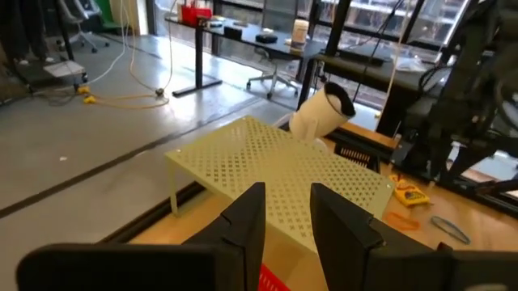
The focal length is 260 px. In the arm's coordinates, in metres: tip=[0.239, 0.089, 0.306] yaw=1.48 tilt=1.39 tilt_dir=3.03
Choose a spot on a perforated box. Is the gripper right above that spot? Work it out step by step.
Perforated box: at (282, 165)
Spot straight below the gripper: below the picture
Gap right in the picture ≈ 0.046 m
Gap up in the picture ≈ 0.262 m
Picture right, in the arm's axes = (cos(yaw), sin(yaw)) = (cos(1.48), sin(1.48)) = (0.091, 0.996)
Picture up, in the arm's axes = (-sin(yaw), cos(yaw)) = (-0.996, 0.091)
Move = gap right * picture right + gap up * picture up = 0.046 * (0.091, 0.996) + 0.262 * (-0.996, 0.091) = (-0.257, 0.070) m
New position = tip + move = (0.239, 0.089) + (-0.257, 0.070) = (-0.018, 0.159) m
Length of the move = sqrt((-0.257)^2 + 0.070^2) = 0.266 m
Lined up (within 0.02 m)? 0.266 >= 0.02, so no
